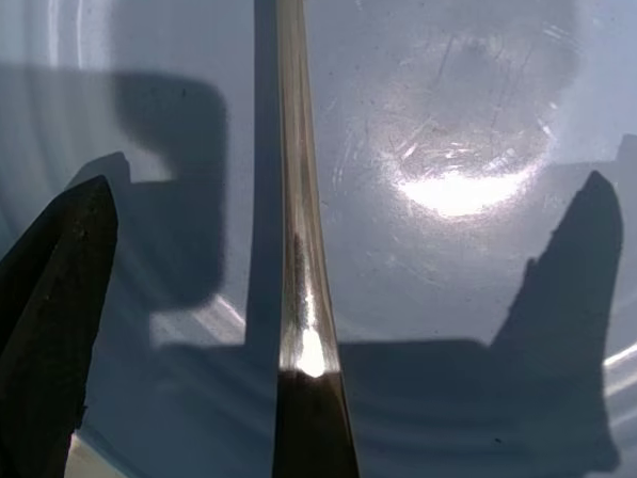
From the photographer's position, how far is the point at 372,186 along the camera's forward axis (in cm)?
13.8

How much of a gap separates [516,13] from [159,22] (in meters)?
0.07

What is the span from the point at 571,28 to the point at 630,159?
0.03m

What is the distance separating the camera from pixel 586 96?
0.454 ft

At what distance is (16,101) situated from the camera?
0.13 meters

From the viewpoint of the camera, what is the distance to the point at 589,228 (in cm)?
14.0

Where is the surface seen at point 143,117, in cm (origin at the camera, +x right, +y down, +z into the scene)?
(-3.4, -2.3, 13.4)

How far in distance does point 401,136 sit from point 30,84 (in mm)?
71

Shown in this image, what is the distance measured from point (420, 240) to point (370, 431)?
0.129ft

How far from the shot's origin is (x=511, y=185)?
0.457ft

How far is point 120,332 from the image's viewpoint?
0.13m

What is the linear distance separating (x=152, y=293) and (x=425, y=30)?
0.245 ft

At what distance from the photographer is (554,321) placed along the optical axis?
0.14 meters

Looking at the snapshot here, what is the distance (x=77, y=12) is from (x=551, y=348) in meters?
0.11

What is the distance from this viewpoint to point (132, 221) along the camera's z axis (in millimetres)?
134

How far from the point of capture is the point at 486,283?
0.459 feet

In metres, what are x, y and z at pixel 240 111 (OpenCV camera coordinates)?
(-0.015, -0.025, 0.136)

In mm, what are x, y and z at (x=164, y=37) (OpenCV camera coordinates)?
(-30, -39, 133)
